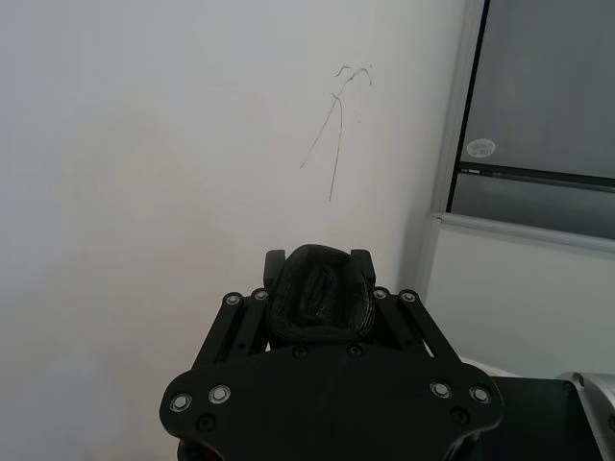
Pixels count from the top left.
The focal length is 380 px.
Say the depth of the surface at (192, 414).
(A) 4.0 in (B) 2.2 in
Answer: A
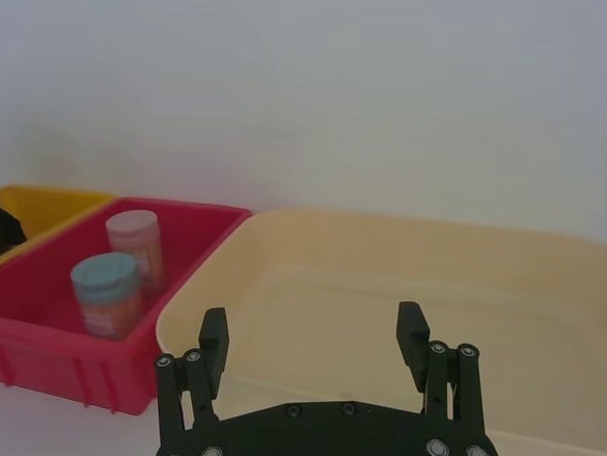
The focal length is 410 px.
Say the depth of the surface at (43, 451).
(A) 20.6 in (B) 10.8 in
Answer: B
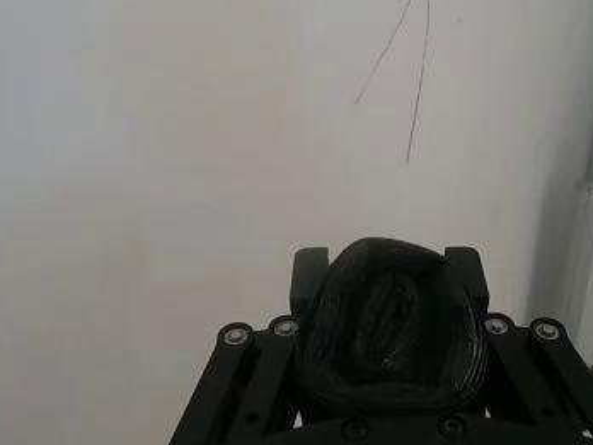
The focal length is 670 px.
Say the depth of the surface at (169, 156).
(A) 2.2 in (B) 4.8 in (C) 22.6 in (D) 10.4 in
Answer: D
